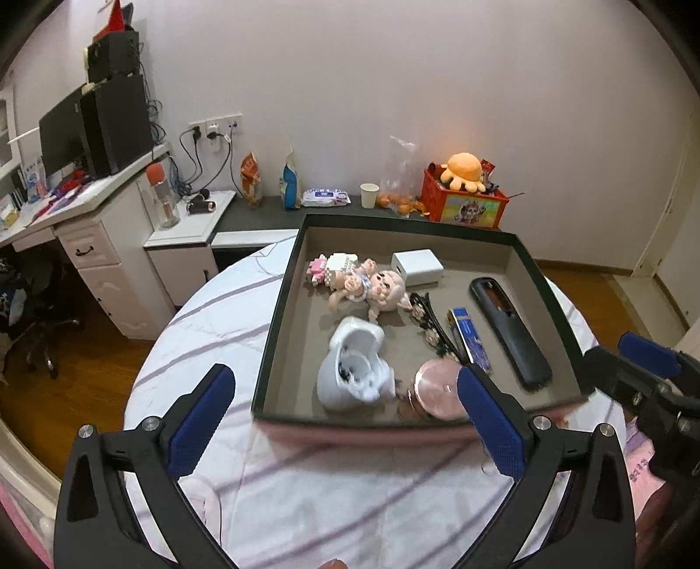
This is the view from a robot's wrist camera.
Operator: Length of the straight line joining the blue lighter @ (470, 344) and the white charger @ (418, 267) (centimetres)? Roughly is fine. Just the number.
Robot: 11
Operator: Depth ordering question: the pig doll @ (372, 289) in front of the white fan-like gadget @ (355, 372) relative to the camera?
Robot: no
Operator: Which object, the black remote @ (510, 333) or the white charger @ (418, 267), has more distance to the camera?
Robot: white charger
